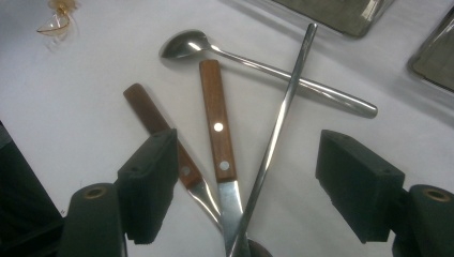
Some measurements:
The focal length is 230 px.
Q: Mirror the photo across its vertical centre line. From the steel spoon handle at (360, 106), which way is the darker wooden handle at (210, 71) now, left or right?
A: Right.
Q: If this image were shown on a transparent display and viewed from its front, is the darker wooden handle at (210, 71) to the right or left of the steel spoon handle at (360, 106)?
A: Left.
